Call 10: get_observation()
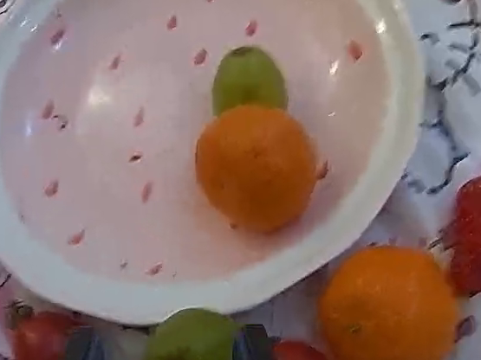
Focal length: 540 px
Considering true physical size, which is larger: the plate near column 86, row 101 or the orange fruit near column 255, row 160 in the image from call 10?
The plate
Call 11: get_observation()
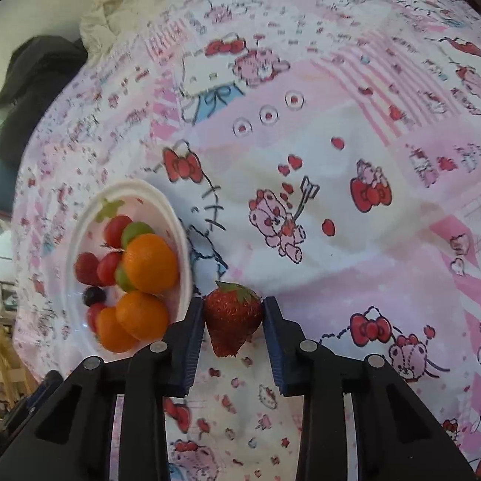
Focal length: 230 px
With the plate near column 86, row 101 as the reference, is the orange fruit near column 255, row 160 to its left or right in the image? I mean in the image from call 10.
Right
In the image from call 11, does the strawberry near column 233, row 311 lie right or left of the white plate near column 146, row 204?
Right
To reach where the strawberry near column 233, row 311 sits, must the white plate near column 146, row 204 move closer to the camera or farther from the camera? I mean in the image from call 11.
Closer
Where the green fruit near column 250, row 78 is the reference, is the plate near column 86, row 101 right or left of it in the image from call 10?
Left
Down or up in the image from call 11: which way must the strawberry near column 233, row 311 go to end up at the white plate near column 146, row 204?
Up
